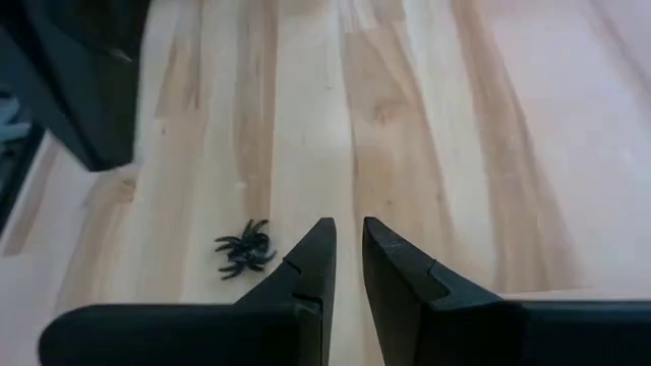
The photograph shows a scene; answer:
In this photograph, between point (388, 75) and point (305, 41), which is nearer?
point (388, 75)

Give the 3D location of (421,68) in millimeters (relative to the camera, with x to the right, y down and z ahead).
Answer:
(57, -65, 189)

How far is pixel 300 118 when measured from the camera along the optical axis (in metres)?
0.19

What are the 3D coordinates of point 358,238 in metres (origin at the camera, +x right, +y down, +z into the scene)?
(0.017, 0.026, 0.154)

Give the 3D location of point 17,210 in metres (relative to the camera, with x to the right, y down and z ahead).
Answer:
(-0.202, 0.020, 0.219)

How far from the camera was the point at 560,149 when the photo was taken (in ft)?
0.49

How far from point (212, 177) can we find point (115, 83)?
0.305 ft

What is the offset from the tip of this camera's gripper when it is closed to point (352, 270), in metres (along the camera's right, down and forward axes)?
(0.003, 0.021, 0.039)

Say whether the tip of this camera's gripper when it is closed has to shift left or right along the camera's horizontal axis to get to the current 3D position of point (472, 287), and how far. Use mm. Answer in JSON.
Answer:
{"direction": "right", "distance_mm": 19}

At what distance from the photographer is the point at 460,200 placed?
150mm

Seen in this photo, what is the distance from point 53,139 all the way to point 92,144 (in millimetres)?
194

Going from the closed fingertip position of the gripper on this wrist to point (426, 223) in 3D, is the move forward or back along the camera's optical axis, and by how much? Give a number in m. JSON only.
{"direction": "forward", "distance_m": 0.040}

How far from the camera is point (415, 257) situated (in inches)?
3.06

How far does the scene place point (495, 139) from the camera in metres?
0.16

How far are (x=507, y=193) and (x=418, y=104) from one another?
6.4 centimetres

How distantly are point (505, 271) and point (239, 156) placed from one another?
14.5cm

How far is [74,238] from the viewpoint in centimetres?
19.6

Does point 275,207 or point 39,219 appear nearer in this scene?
point 275,207

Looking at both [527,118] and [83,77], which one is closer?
[83,77]

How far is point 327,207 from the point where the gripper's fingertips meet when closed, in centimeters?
5.6

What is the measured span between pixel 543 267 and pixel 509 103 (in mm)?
82

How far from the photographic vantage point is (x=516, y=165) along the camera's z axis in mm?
151

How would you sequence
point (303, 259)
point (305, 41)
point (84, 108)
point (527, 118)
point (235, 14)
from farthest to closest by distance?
point (235, 14), point (305, 41), point (527, 118), point (84, 108), point (303, 259)

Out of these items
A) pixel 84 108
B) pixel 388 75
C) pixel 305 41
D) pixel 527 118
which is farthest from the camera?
pixel 305 41

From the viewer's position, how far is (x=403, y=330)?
0.233 feet

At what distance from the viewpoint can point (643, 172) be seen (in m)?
0.14

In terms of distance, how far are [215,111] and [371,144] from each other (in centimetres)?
10.7
